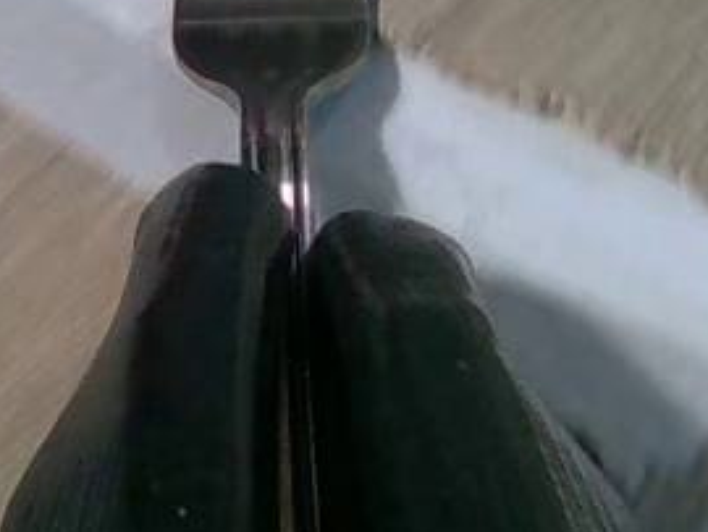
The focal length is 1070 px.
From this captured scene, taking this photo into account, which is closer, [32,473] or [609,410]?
[32,473]

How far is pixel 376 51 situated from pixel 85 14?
1.70 inches

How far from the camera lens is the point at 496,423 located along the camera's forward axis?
0.223 feet

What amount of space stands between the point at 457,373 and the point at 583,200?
65 mm

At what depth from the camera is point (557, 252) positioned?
12.6 centimetres

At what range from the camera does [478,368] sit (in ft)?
0.236

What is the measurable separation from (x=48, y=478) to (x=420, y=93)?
0.278ft

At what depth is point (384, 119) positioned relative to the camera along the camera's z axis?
0.450ft

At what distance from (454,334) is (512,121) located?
0.068 meters

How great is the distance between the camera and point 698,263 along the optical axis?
126 millimetres

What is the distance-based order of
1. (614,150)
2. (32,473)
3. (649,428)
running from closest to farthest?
(32,473) < (649,428) < (614,150)

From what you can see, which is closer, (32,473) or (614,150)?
(32,473)

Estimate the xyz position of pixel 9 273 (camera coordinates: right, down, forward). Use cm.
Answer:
(-4.0, 0.1, 12.1)

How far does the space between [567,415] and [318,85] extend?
0.048 metres

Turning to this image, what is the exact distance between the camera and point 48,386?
4.43 inches

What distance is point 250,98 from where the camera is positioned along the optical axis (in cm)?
12.8

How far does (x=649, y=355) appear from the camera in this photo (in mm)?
118

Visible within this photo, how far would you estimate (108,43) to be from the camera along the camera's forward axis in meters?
0.147

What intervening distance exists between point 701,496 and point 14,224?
8.0 cm

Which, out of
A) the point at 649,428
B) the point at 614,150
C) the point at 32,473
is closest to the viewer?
the point at 32,473

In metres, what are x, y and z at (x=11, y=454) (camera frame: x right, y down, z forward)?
(-0.035, 0.019, 0.108)

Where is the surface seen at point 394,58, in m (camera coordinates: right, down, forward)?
(0.005, -0.028, 0.144)

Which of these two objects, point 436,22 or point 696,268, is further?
point 436,22
